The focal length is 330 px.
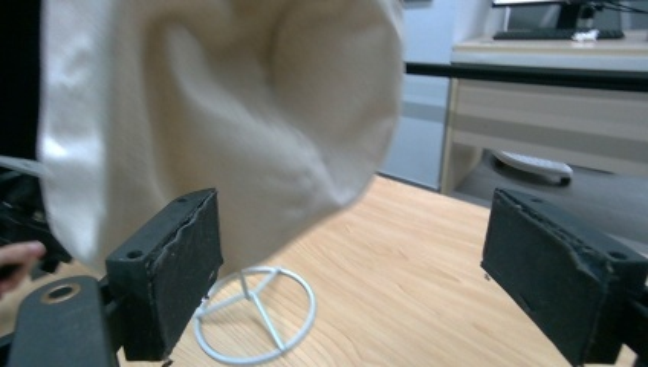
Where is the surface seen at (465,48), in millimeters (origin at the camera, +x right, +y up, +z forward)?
(583, 555, 1358)

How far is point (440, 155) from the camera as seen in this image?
157.6cm

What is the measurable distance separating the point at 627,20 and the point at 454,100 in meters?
0.825

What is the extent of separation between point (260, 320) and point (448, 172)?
143.7 cm

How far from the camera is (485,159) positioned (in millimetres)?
2088

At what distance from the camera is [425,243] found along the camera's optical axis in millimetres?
477

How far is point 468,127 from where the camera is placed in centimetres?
148.8

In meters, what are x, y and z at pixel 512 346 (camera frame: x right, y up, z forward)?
(0.188, -0.162, 0.328)

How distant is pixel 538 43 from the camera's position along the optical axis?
1.290m

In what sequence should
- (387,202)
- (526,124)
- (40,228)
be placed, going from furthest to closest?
(526,124) → (387,202) → (40,228)

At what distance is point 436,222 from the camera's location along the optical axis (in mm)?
523

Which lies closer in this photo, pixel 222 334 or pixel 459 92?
pixel 222 334

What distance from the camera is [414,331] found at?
1.149ft

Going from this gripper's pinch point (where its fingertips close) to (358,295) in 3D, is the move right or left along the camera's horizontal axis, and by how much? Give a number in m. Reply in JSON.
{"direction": "right", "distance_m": 0.033}

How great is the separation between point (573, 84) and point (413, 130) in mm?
751

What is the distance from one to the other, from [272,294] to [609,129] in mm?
1353

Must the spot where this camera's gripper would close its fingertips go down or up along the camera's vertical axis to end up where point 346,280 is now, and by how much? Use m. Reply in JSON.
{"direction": "down", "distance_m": 0.117}

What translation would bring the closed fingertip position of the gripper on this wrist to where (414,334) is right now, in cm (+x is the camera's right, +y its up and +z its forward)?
(8.7, -15.2, 23.4)

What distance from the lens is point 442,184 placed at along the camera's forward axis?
1.626 m

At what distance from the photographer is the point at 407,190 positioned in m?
0.617

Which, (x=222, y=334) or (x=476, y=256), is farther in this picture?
(x=476, y=256)

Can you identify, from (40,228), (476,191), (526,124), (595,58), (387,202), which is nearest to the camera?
(40,228)

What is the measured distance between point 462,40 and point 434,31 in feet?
0.465

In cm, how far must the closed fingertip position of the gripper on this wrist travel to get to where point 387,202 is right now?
48.4

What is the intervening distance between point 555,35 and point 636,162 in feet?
1.868

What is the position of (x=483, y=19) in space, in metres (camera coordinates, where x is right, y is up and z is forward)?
(0.751, 0.769, 1.547)

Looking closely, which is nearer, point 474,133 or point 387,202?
point 387,202
